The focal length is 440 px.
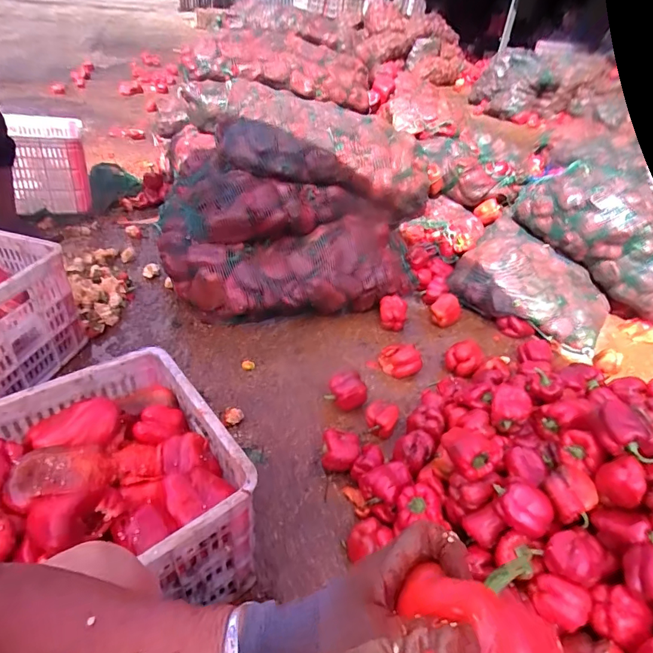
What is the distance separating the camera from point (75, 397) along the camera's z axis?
72.6cm

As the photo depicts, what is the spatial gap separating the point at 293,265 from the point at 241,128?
52.6 centimetres

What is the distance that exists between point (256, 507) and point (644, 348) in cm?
135.9

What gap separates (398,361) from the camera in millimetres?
1216

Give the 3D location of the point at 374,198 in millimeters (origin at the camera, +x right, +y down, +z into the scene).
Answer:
(162, -436, 1489)

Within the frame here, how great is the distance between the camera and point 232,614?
0.26m

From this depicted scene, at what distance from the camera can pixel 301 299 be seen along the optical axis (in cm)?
130.5

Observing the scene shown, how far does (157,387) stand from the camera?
0.78 metres

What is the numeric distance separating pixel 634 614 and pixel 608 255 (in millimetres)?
1127

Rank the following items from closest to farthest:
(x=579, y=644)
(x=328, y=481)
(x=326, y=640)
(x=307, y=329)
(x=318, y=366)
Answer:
(x=326, y=640) → (x=579, y=644) → (x=328, y=481) → (x=318, y=366) → (x=307, y=329)

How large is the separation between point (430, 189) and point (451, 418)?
1028mm

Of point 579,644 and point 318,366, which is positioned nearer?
point 579,644

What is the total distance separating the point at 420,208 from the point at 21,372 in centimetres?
141.9

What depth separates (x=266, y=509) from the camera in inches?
34.06

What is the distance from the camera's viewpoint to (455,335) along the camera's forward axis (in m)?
1.44

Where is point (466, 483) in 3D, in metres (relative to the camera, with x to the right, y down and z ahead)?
(0.259, 0.289, 0.803)

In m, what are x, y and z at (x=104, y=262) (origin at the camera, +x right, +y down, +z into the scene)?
(-0.812, -0.233, 1.593)

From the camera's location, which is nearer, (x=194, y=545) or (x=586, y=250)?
(x=194, y=545)

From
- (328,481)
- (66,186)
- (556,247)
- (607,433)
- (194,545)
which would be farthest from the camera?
(66,186)

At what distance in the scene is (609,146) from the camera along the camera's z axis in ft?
7.41

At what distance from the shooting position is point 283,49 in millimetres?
1780

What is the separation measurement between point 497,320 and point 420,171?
603 mm

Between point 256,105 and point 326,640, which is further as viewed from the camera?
point 256,105
